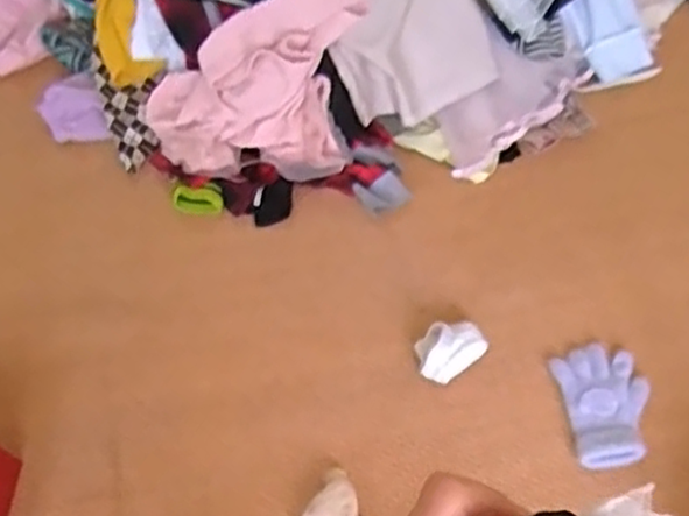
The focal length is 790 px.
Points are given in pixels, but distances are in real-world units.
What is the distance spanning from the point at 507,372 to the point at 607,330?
134 mm

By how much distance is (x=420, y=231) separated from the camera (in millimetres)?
1034

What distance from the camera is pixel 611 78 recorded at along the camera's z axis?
1115 mm

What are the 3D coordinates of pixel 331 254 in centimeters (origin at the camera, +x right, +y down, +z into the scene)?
(-1.7, -0.4, 104.3)

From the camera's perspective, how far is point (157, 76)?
118.8 centimetres

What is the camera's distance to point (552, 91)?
1081mm

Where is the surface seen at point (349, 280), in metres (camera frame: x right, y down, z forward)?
(0.006, 0.029, 1.024)

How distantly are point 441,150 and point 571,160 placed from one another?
0.575 ft

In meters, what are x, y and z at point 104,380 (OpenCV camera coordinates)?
(-0.299, 0.153, 0.986)

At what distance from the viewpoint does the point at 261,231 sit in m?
1.069

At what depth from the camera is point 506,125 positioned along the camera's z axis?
1.046m

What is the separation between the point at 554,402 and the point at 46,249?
2.325 feet

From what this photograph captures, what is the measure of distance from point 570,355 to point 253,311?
39.7 centimetres

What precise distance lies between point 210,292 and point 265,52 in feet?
1.057

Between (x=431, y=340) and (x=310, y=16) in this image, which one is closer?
(x=431, y=340)

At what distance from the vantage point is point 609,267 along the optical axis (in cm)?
98.1

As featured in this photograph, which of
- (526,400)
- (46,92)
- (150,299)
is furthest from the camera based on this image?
(46,92)

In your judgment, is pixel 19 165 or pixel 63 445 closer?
pixel 63 445

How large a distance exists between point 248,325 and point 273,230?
143 mm

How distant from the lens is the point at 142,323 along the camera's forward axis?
1.013 metres

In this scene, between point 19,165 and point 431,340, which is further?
point 19,165

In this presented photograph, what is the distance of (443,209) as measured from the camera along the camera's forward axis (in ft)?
3.422

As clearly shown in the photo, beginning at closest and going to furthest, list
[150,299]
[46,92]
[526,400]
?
[526,400], [150,299], [46,92]
